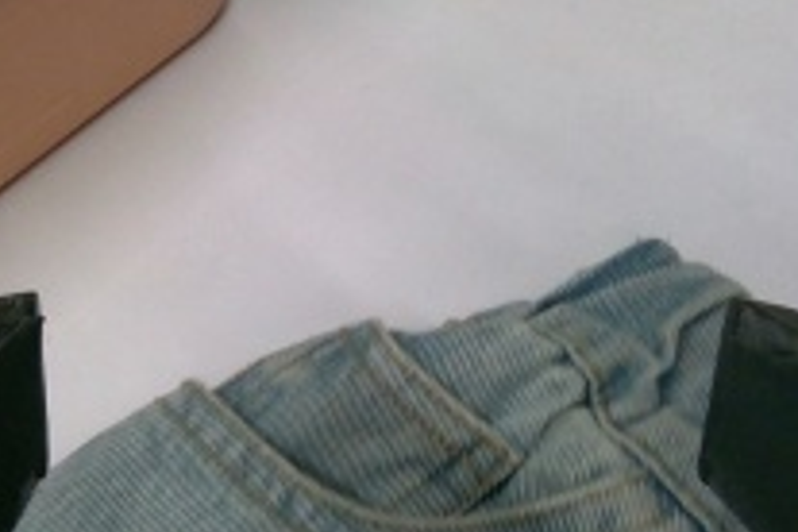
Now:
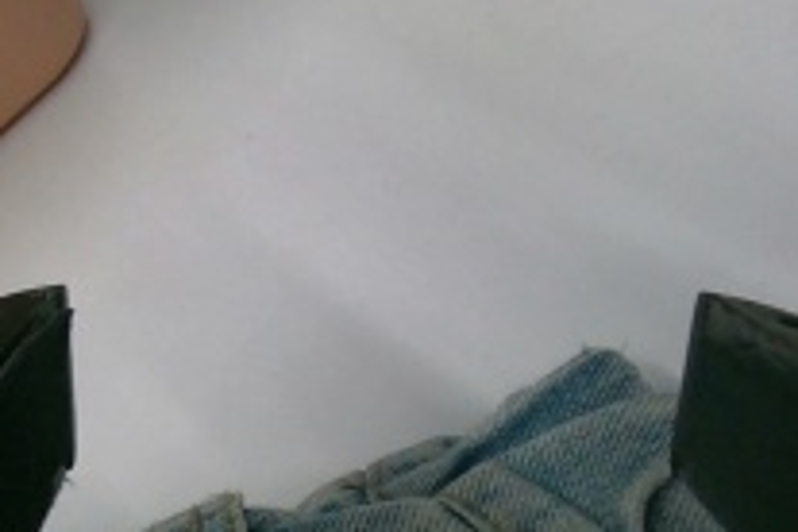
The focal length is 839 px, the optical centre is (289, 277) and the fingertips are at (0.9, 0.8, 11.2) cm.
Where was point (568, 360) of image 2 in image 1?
[625, 246]
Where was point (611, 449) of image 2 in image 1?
[656, 297]
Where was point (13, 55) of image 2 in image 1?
[172, 10]
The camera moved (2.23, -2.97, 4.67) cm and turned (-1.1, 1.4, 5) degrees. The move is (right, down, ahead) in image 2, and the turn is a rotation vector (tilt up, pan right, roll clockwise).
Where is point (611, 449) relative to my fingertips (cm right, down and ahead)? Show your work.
In image 1: (656, 297)
Lens distortion: small
With the camera's turn undone = (656, 297) rotated by (1.1, -1.4, -5) degrees = (632, 250)
Disparity in y = 250 - 449 = -199 px
Pixels from centre = 250 - 277 = -27 px
Depth = (focal length × move down - pixels from centre × move ahead) / disparity = (839 × (-2.97) - (-27) × 4.67) / (-199) = (-2491.83 - (-126.09)) / (-199) = -2365.74 / (-199) = 11.9 cm
Right of the camera = (x - centre x) × depth / focal length = (611 - 289) × 11.9 / 839 = 4.6 cm
Down from the camera = (y - centre y) × depth / focal length = (449 - 277) × 11.9 / 839 = 2.4 cm
From the fingertips = (right, down, depth) - fingertips = (4.6, 2.4, 11.9) - (0.9, 0.8, 11.2) = (3.7, 1.6, 0.7) cm
Would closing now pinch that exact spot? maybe
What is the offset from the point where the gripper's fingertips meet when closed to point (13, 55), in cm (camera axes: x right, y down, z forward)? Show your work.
In image 1: (172, 10)
Lens distortion: small
With the camera's turn undone = (172, 10) rotated by (1.1, -1.4, -5) degrees = (126, 3)
Disparity in x = 126 - 13 = 113 px
Pixels from centre = 126 - 289 = -163 px
Depth = (focal length × move right - pixels from centre × move ahead) / disparity = (839 × 2.23 - (-163) × 4.67) / 113 = (1870.97 - (-761.21)) / 113 = 2632.18 / 113 = 23.3 cm
Right of the camera = (x - centre x) × depth / focal length = (13 - 289) × 23.3 / 839 = -7.7 cm
Down from the camera = (y - centre y) × depth / focal length = (55 - 277) × 23.3 / 839 = -6.2 cm
From the fingertips = (right, down, depth) - fingertips = (-7.7, -6.2, 23.3) - (0.9, 0.8, 11.2) = (-8.6, -7.0, 12.1) cm
Would closing now pinch that exact spot? no
